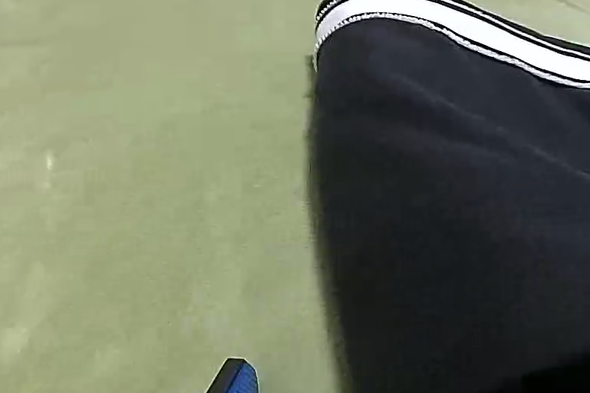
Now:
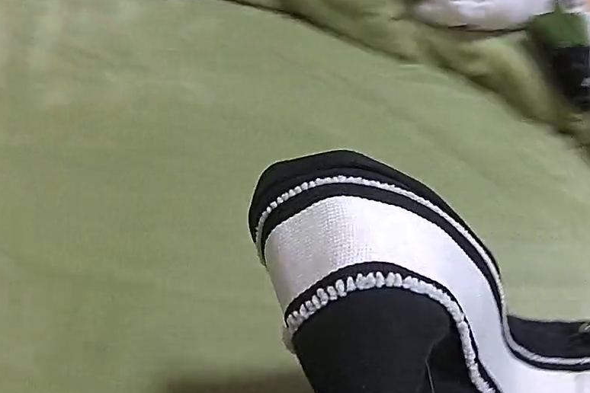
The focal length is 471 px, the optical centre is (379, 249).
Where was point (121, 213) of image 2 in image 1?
[92, 6]
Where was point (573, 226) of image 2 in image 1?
[567, 3]
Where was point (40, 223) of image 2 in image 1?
[29, 25]
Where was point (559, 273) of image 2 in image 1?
[543, 17]
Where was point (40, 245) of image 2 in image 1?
[24, 32]
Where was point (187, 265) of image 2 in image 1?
[134, 13]
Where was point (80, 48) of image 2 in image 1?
out of view
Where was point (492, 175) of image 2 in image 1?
out of view
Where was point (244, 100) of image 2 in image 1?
out of view
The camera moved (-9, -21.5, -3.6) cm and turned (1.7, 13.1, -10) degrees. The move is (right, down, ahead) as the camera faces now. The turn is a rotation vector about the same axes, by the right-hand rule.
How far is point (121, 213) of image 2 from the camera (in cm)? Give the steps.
Match in image 1: (92, 6)
Lens distortion: too large to triangulate
Depth by eye ≈ 28.6 cm
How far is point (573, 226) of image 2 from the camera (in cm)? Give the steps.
Match in image 1: (567, 3)
Lens distortion: too large to triangulate
Depth by eye ≈ 55.9 cm
